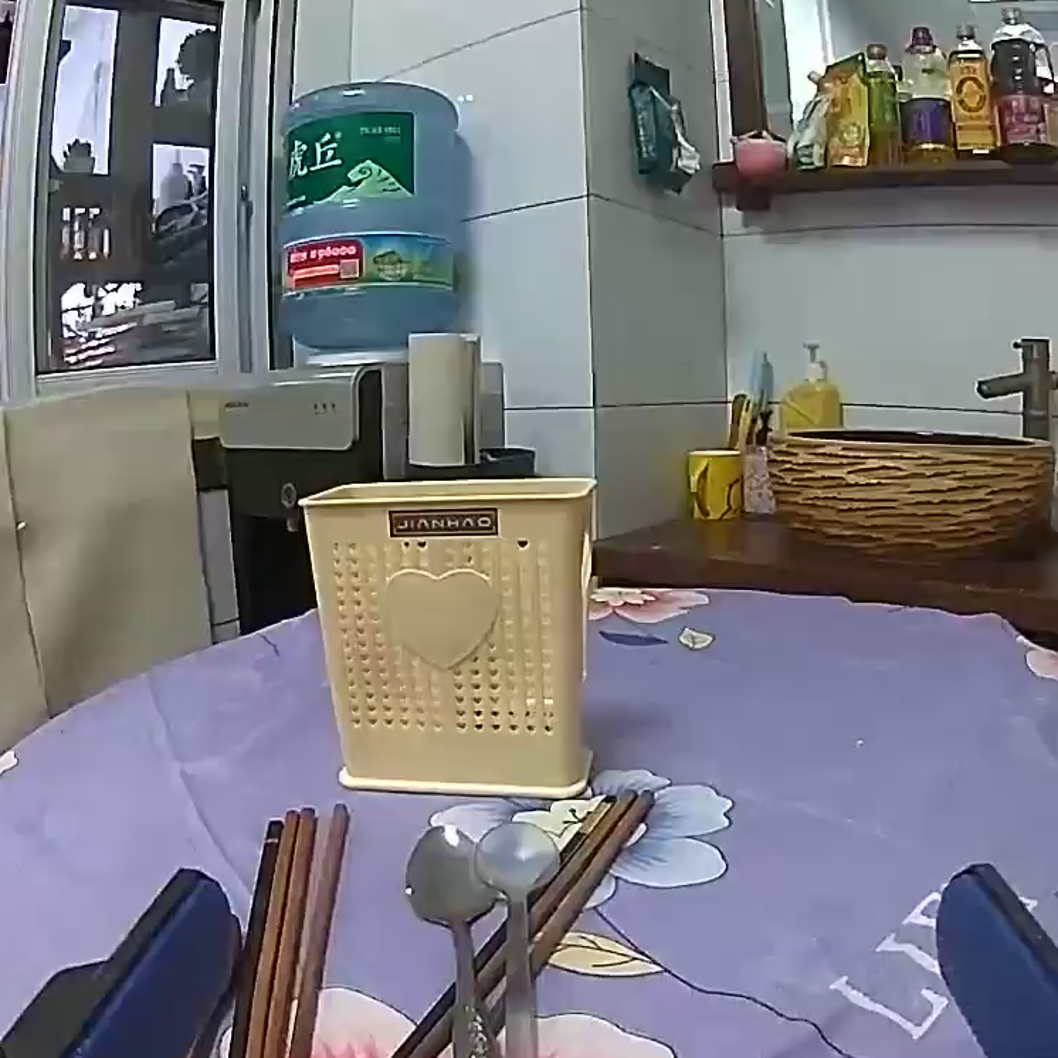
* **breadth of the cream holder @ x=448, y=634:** 13.3 centimeters.
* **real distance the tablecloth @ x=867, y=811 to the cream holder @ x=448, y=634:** 22.2 centimeters.
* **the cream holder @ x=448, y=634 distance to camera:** 42.2 centimeters.
